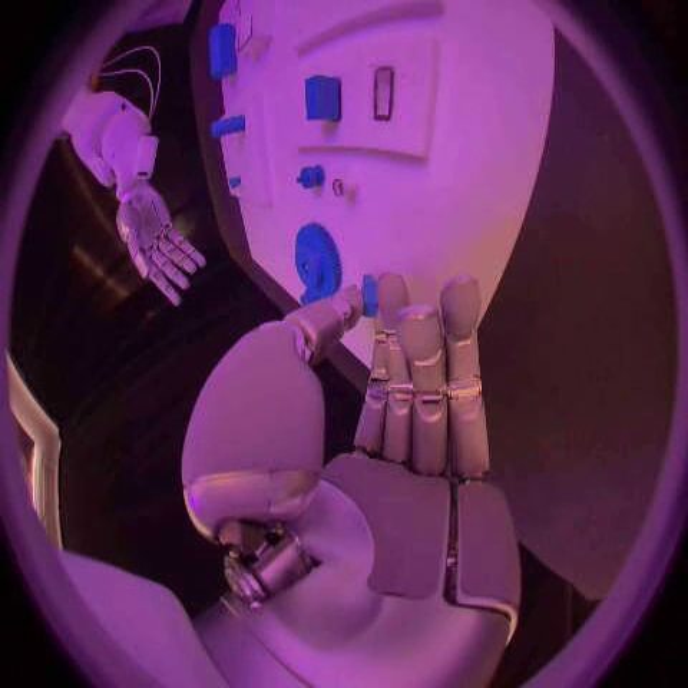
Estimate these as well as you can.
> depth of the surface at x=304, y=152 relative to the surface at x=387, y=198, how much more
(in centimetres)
Something like 2.2 centimeters.
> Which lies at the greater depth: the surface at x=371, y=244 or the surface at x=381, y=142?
The surface at x=371, y=244 is further.
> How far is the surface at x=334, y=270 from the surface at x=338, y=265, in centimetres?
The distance is about 0.5 centimeters.
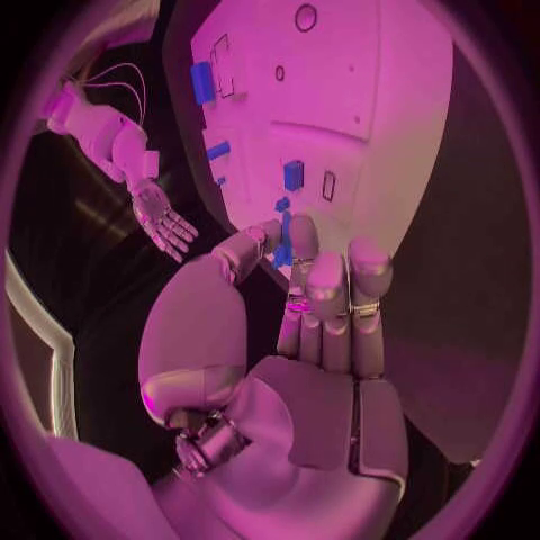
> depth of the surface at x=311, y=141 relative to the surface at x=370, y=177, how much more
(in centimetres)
Something like 2.3 centimeters.
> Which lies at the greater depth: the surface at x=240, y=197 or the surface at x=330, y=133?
The surface at x=240, y=197 is further.
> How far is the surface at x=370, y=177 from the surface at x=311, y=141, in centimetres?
The distance is about 6.2 centimeters.
